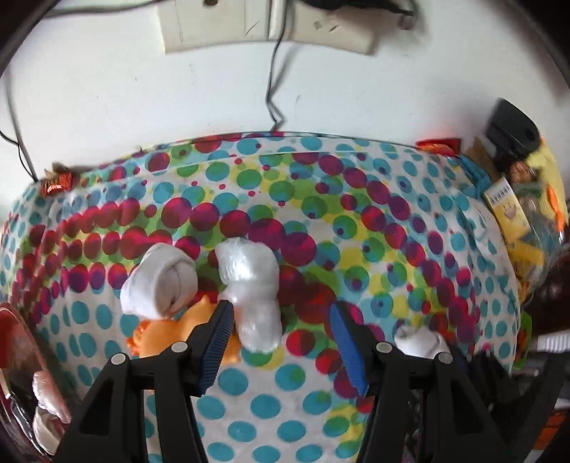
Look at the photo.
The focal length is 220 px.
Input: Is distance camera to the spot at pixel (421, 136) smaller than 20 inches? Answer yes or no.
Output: Yes.
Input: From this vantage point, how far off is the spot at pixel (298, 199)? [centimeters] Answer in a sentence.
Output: The estimated depth of the spot at pixel (298, 199) from the camera is 20.3 centimeters.
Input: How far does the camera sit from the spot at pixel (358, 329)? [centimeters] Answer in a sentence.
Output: The spot at pixel (358, 329) sits 8.6 centimeters from the camera.
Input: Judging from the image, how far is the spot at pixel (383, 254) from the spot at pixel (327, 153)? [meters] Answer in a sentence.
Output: The distance separating the spot at pixel (383, 254) and the spot at pixel (327, 153) is roughly 0.124 meters.
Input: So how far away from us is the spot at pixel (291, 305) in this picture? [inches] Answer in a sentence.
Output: The estimated depth of the spot at pixel (291, 305) from the camera is 6.8 inches.
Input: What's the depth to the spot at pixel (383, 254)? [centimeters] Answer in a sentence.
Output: Measured from the camera, the spot at pixel (383, 254) is 19.3 centimeters away.
